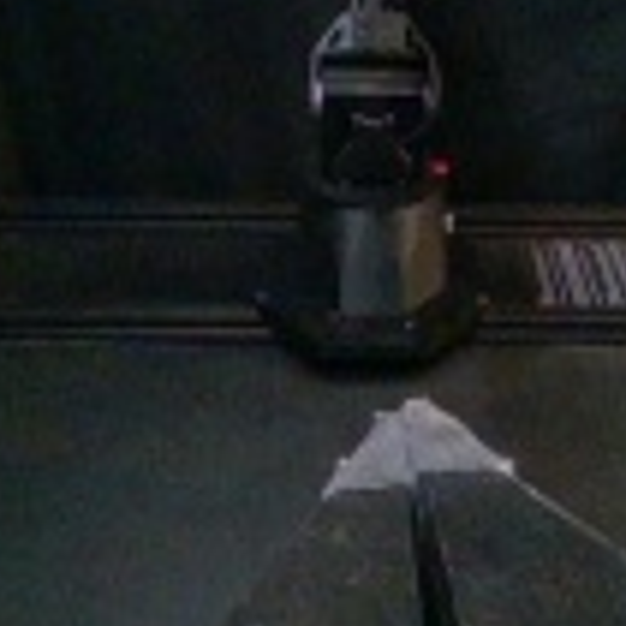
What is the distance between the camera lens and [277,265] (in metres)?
0.865

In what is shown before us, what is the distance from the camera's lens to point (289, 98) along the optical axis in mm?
1016

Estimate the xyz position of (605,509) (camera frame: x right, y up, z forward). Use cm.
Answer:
(20.1, -10.1, 62.8)

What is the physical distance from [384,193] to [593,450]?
0.225 m

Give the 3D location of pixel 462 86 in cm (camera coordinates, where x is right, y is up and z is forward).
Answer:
(16.1, 18.2, 99.5)

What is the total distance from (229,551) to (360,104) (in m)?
0.296

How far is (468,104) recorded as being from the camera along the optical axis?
1.000 meters

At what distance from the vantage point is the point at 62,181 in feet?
3.545

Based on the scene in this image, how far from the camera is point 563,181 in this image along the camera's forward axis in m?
1.013

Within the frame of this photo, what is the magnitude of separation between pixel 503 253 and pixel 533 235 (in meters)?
0.043

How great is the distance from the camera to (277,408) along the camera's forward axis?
72.1cm

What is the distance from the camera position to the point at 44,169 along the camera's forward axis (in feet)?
3.540

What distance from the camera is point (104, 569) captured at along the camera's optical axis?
60.2cm

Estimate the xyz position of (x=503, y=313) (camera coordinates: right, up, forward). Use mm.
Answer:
(166, 0, 802)

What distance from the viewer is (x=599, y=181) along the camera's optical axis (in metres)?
1.008
